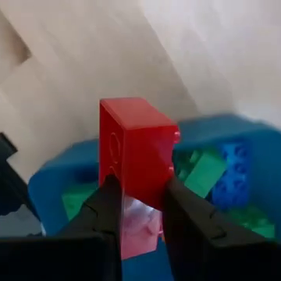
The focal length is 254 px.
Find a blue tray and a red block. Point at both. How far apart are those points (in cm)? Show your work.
Blue tray: at (278, 159), depth ≈ 17.9 cm
Red block: at (135, 140), depth ≈ 8.8 cm
Difference across the image ≈ 10.8 cm
Depth difference = 17.9 − 8.8 = 9.1 cm
Total distance = √(difference across the image² + depth difference²) = √(10.8² + 9.1²) = 14.1 cm
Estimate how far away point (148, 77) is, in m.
0.212
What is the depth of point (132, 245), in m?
0.106
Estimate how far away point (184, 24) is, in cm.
19.5
